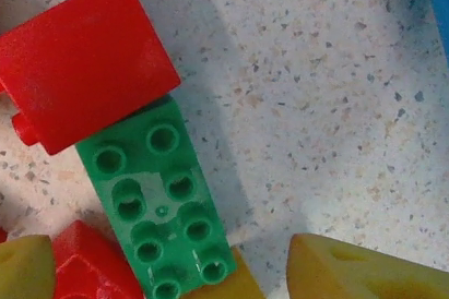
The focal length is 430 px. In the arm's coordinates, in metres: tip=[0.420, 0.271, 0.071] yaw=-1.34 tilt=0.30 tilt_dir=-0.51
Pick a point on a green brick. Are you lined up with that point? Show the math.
Green brick: pixel (158, 214)
Where the gripper would land: (145, 187)
Error right in the image ≈ 0.004 m
Error up in the image ≈ -0.009 m
Image right, in the arm's axes = (cos(yaw), sin(yaw)) = (cos(-1.34), sin(-1.34)) = (0.229, -0.973)
Image up, in the arm's axes = (-sin(yaw), cos(yaw)) = (0.973, 0.229)
Move = error right × image right + error up × image up = 0.004 × (0.229, -0.973) + (-0.009) × (0.973, 0.229) = (-0.008, -0.006) m
New position = tip + move = (0.420, 0.271) + (-0.008, -0.006) = (0.412, 0.265) m
Distance to move = √((-0.008)² + (-0.006)²) = 0.010 m
Lined up (within 0.02 m)? 0.010 < 0.02, so yes
